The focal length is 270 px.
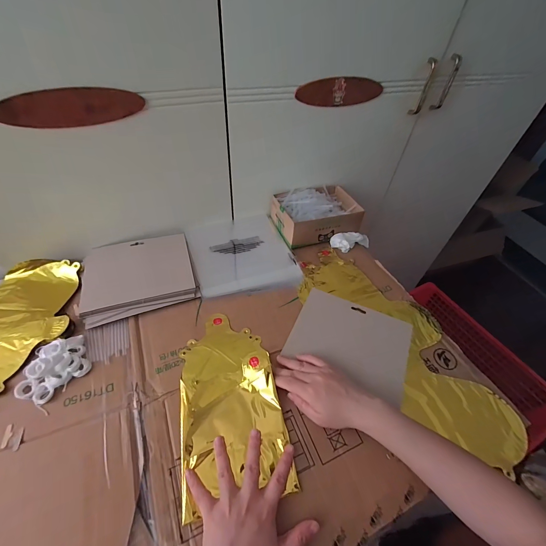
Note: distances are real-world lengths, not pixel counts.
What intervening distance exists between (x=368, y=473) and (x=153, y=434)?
0.945 feet

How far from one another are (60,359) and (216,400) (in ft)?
0.794

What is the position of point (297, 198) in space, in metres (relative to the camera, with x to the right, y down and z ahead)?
(0.056, -0.173, 0.638)

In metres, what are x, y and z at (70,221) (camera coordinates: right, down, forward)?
(-0.406, -0.104, 0.551)

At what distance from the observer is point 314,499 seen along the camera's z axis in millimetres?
339

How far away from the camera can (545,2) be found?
749 mm

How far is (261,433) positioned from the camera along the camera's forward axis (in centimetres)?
37.7

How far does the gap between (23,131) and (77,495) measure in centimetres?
56.1

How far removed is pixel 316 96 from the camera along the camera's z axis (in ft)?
1.738

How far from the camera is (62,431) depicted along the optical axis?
0.362 m

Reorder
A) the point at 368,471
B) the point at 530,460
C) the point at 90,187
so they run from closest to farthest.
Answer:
the point at 368,471 → the point at 90,187 → the point at 530,460

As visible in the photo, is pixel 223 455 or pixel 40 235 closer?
pixel 223 455

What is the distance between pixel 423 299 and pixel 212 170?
830 mm

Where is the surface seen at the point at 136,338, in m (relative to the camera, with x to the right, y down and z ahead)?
(-0.228, 0.109, 0.459)

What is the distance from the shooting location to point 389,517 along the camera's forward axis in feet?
1.077

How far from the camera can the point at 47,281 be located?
0.524 m

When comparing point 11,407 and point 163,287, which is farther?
point 163,287

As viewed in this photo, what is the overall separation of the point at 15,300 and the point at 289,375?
514 millimetres

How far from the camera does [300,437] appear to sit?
0.379 meters

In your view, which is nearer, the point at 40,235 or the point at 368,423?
the point at 368,423

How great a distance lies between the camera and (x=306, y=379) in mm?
394

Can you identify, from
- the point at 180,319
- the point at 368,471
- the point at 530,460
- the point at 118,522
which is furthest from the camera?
the point at 530,460

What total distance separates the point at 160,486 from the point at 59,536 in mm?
104
